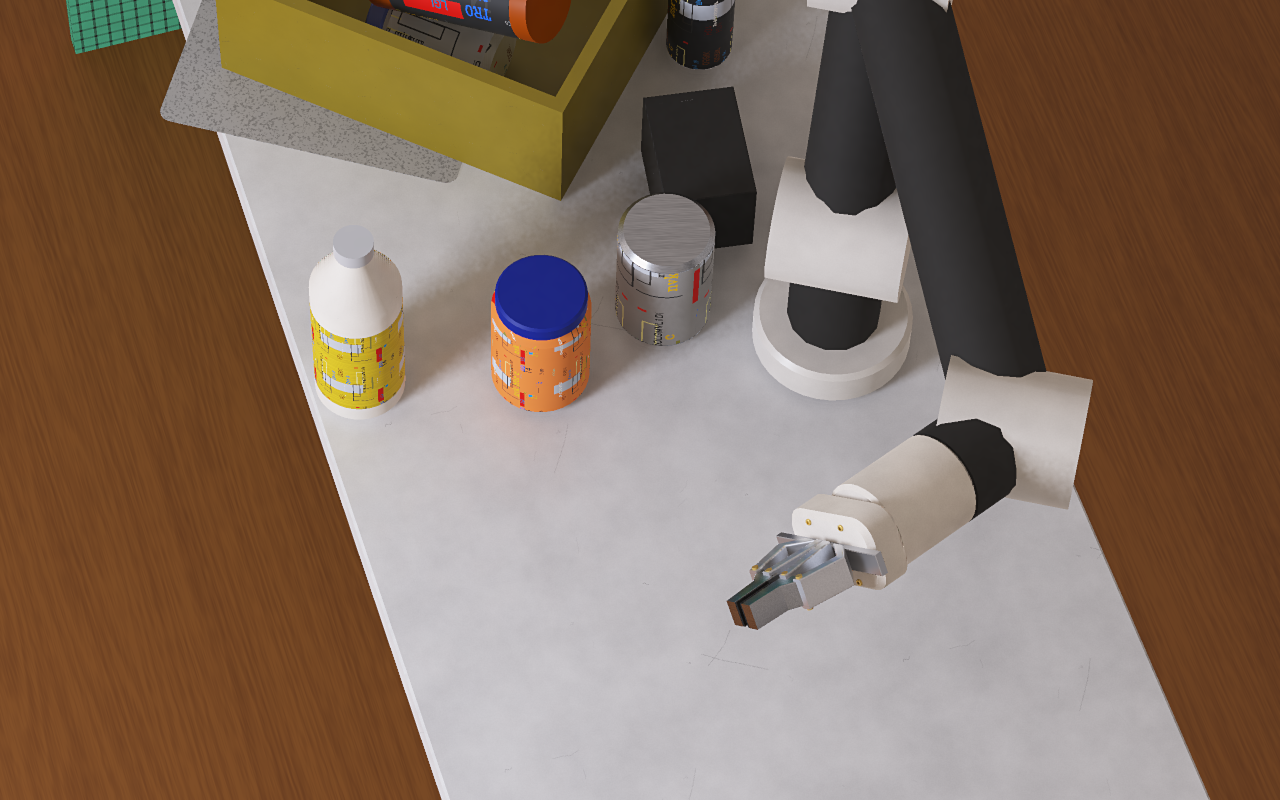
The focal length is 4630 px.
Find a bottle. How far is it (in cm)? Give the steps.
Position in the image: (357, 327)
Edges: (311, 324), (403, 320)
Size in the image = √((403 − 311)² + (324 − 320)²) = 92 px
True size ≈ 6.8 cm
Depth = focal length × true size ÷ size in the image = 4630 × 6.8 ÷ 92 = 342.2 cm
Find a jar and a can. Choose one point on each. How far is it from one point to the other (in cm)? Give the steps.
Jar: pixel (540, 333), depth ≈ 344.8 cm
Can: pixel (664, 268), depth ≈ 348.6 cm
Offset across the image ≈ 10.5 cm
Depth offset = 348.6 − 344.8 = 3.8 cm
Distance = √(offset across the image² + depth offset²) = √(10.5² + 3.8²) = 11.2 cm
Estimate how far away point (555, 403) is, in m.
3.530
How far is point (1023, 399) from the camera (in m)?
3.226
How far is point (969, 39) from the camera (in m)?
4.691
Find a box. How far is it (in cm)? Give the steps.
Position in the image: (702, 158)
Edges: (647, 180), (749, 160)
Size in the image = √((749 − 647)² + (180 − 160)²) = 104 px
True size ≈ 8.4 cm
Depth = focal length × true size ÷ size in the image = 4630 × 8.4 ÷ 104 = 374.0 cm
